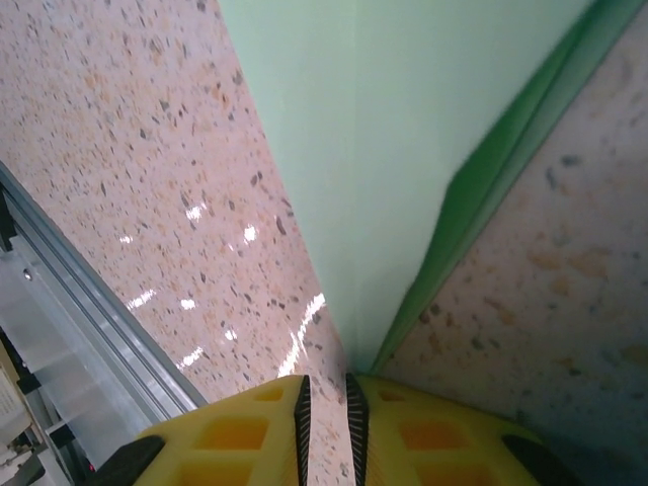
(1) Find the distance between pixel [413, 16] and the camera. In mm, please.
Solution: 52 mm
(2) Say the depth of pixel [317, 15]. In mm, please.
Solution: 62 mm
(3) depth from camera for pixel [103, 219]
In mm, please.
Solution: 162 mm
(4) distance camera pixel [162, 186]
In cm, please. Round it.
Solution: 12 cm
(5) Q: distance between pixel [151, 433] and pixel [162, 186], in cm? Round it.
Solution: 8 cm
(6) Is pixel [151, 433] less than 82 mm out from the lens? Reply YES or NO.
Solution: YES
